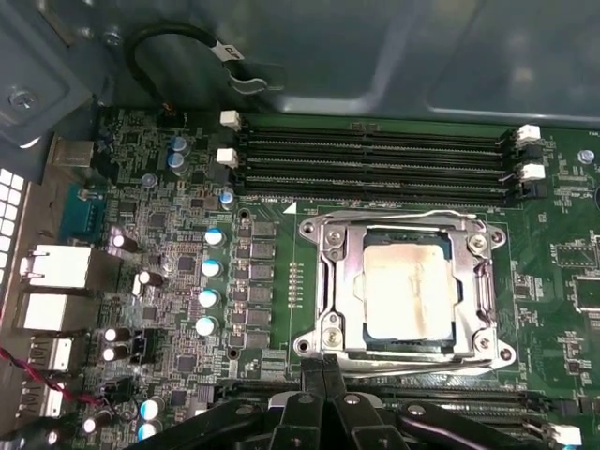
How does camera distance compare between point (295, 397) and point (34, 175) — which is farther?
point (34, 175)

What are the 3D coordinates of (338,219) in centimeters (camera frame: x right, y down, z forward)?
(2.0, -0.4, 18.1)

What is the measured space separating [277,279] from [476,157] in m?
0.12

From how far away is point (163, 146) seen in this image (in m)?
0.19

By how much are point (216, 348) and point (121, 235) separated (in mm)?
67

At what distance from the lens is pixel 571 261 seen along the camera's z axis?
183mm

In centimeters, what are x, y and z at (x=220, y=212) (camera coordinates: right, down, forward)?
(-3.8, -0.8, 18.5)

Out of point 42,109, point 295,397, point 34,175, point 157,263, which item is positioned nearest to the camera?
point 295,397

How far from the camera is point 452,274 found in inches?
6.85

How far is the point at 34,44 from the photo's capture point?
0.12 metres

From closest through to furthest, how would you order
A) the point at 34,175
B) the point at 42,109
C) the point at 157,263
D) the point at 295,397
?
the point at 295,397, the point at 42,109, the point at 34,175, the point at 157,263

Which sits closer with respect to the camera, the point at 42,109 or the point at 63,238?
the point at 42,109

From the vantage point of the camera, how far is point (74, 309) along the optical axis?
0.15 metres

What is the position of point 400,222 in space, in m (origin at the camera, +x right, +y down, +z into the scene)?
(0.050, -0.003, 0.183)

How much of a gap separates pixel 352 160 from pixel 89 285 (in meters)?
0.13

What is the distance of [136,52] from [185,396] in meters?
0.15

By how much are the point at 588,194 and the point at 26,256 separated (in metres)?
0.27

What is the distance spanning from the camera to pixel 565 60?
0.15 metres

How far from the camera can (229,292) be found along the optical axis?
6.94 inches

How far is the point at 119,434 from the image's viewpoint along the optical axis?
162 millimetres

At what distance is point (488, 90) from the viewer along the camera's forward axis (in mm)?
175

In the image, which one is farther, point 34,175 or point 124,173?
point 124,173

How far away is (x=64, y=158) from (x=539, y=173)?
0.715 ft
